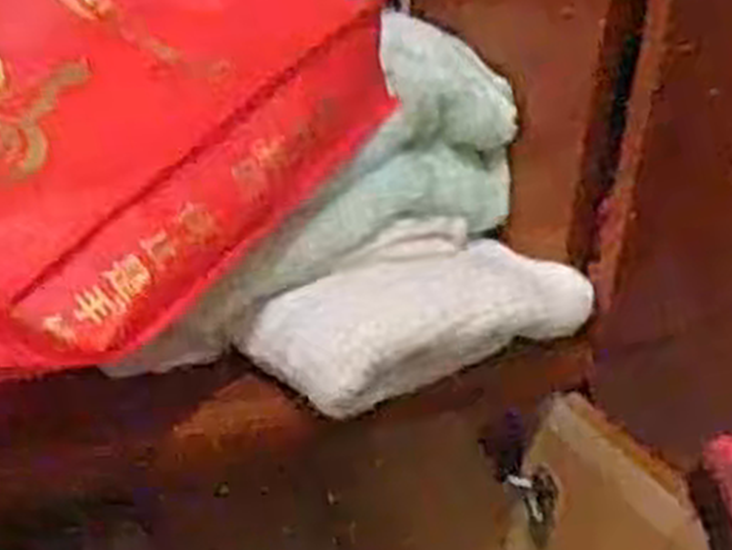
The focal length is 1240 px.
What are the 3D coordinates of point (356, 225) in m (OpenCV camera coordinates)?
(-0.006, -0.030, 0.757)

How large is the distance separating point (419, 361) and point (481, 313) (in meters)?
0.05

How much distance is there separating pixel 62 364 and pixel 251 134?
0.524ft

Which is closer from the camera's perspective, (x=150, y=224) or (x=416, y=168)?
(x=150, y=224)

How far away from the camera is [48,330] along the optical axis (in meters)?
0.60

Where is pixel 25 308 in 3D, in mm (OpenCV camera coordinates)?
(-166, 16, 592)

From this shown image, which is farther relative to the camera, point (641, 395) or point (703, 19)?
point (641, 395)

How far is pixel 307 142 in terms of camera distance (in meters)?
0.70

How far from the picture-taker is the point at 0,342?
1.928 feet

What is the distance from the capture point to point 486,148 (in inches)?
31.90

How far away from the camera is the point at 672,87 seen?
75.1 centimetres

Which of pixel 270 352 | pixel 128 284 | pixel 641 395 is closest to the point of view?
pixel 128 284

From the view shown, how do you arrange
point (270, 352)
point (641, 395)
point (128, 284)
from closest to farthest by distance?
point (128, 284) < point (270, 352) < point (641, 395)

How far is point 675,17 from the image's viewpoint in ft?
2.42

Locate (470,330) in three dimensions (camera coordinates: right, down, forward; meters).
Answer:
(0.061, 0.033, 0.741)

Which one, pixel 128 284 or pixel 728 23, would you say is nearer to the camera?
pixel 128 284

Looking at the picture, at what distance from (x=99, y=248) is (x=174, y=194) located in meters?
0.05

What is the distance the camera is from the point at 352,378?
0.70 metres

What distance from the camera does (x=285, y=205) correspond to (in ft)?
2.29

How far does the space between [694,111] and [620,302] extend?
0.13 metres

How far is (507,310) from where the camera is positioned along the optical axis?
75.4cm

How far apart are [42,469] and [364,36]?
44.4 cm

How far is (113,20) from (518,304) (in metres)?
0.30
